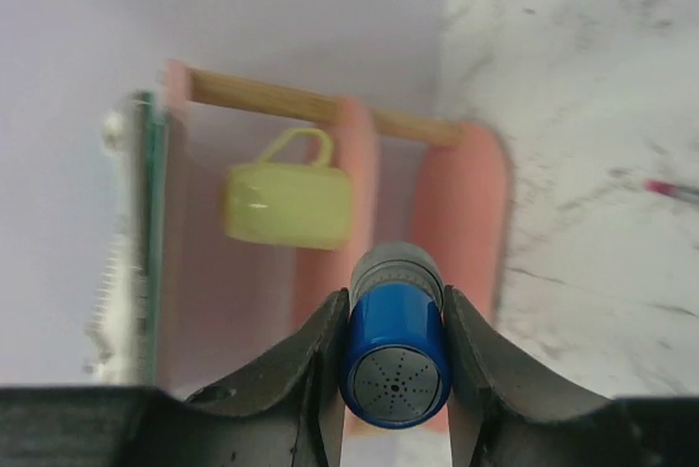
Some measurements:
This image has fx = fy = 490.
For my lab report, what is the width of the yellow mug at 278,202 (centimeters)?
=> Approx. 11.3 centimeters
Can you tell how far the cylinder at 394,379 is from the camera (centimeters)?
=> Approx. 8.1 centimeters
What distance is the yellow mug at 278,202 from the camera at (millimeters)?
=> Approx. 434 millimeters
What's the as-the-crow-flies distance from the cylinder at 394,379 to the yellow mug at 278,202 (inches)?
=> Approx. 14.7 inches
